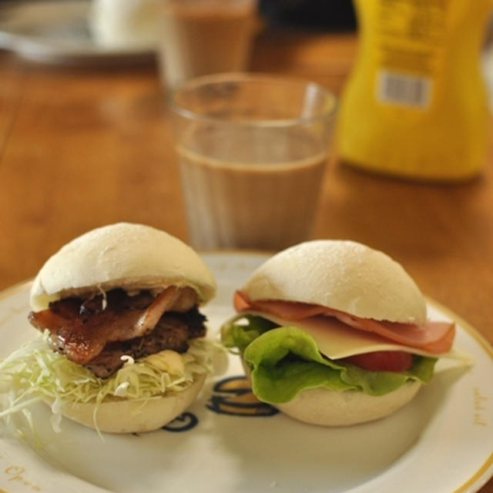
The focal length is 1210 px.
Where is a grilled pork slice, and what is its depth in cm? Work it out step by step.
Position in the image: (121, 326)
Opposite edges: (33, 325), (204, 317)
Apparent size = sqrt((204 - 33)^2 + (325 - 317)^2) = 171 px
Physical size ≈ 7.0 cm
Depth = focal length * physical size / apparent size = 1210 * 7.0 / 171 = 49.5 cm
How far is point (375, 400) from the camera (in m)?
0.497
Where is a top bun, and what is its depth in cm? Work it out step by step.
Position in the image: (120, 264)
Opposite edges: (40, 270), (200, 259)
Apparent size = sqrt((200 - 40)^2 + (270 - 259)^2) = 160 px
Physical size ≈ 6.6 cm
Depth = focal length * physical size / apparent size = 1210 * 6.6 / 160 = 49.9 cm
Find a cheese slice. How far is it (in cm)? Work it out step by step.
Position in the image: (349, 338)
Opposite edges: (241, 313), (469, 360)
Apparent size = sqrt((469 - 241)^2 + (360 - 313)^2) = 233 px
Physical size ≈ 9.6 cm
Depth = focal length * physical size / apparent size = 1210 * 9.6 / 233 = 49.9 cm
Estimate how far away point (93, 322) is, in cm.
49.4
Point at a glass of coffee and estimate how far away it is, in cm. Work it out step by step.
Position in the image: (252, 158)
Opposite edges: (246, 247), (256, 75)
Apparent size = sqrt((256 - 246)^2 + (247 - 75)^2) = 172 px
Physical size ≈ 9.3 cm
Depth = focal length * physical size / apparent size = 1210 * 9.3 / 172 = 65.4 cm
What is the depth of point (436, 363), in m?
0.525
